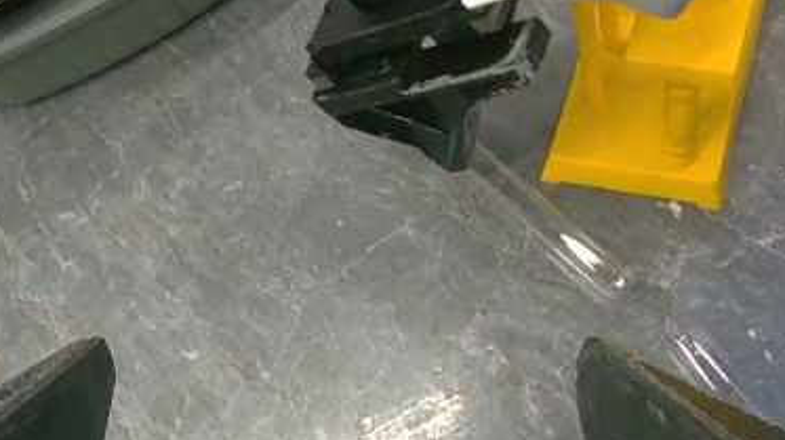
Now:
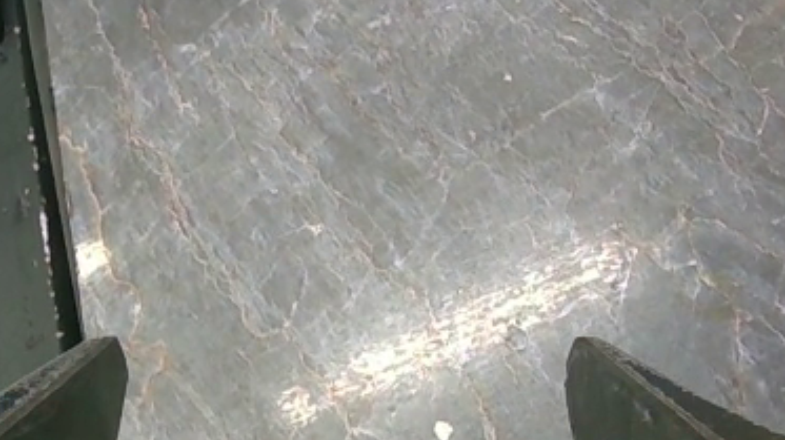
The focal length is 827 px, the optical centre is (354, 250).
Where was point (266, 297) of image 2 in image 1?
[152, 418]
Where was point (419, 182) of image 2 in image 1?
[277, 308]
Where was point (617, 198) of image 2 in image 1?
[431, 306]
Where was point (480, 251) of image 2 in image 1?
[331, 357]
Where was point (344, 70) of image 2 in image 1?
[206, 225]
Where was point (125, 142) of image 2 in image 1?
[11, 299]
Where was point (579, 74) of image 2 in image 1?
[393, 216]
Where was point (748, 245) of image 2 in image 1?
[527, 330]
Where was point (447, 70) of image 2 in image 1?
[291, 220]
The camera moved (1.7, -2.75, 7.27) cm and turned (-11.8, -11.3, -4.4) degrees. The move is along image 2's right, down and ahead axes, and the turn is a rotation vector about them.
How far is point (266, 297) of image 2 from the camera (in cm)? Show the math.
Match in image 1: (152, 418)
Lens distortion: small
With the camera's turn undone = (152, 418) rotated by (11.8, 11.3, 4.4) degrees = (316, 234)
Parallax in y = 234 - 297 = -63 px
Pixels from centre = 234 - 250 = -16 px
Depth = (focal length * move down - pixels from centre * move ahead) / parallax = (827 * (-2.75) - (-16) * 7.27) / (-63) = (-2274.25 - (-116.32)) / (-63) = -2157.93 / (-63) = 34.3 cm
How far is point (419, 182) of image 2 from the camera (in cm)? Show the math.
Match in image 1: (277, 308)
Lens distortion: small
With the camera's turn undone = (277, 308) rotated by (11.8, 11.3, 4.4) degrees = (443, 137)
Parallax in y = 137 - 182 = -45 px
Pixels from centre = 137 - 250 = -113 px
Depth = (focal length * move down - pixels from centre * move ahead) / parallax = (827 * (-2.75) - (-113) * 7.27) / (-45) = (-2274.25 - (-821.51)) / (-45) = -1452.74 / (-45) = 32.3 cm
